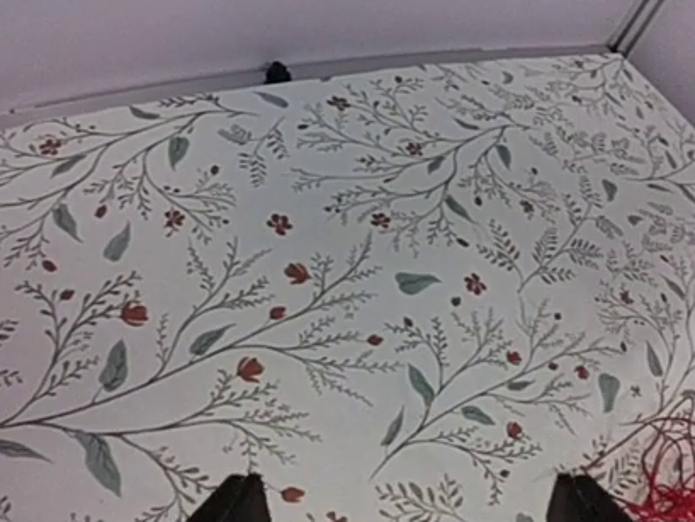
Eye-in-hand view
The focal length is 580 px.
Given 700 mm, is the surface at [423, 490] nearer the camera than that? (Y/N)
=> Y
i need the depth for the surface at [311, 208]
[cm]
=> about 40.3 cm
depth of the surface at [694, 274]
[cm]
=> about 48.3 cm
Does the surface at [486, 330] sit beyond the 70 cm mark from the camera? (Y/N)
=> N
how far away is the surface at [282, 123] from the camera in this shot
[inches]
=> about 17.5 in
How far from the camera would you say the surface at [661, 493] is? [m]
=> about 0.337 m
